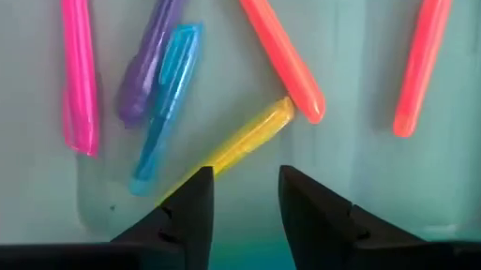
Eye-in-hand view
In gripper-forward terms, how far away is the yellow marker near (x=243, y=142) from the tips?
Still 4.5 cm.
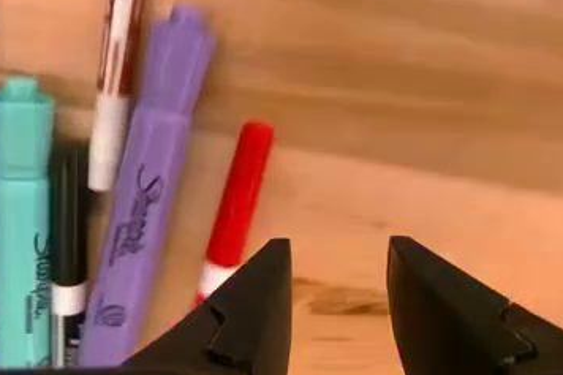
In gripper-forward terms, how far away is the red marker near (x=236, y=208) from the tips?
Still 5.0 cm.
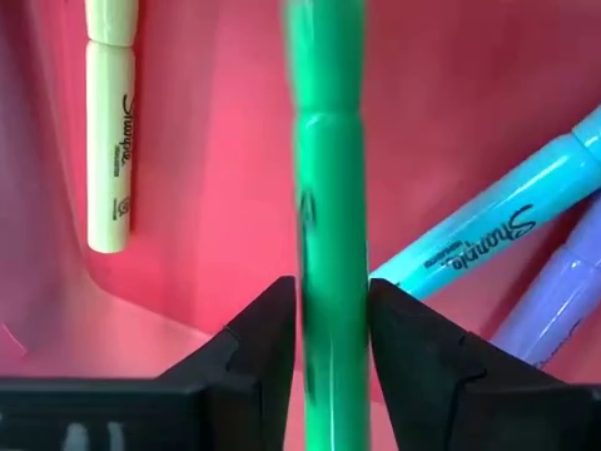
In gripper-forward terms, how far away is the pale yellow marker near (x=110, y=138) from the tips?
Still 6.4 cm.
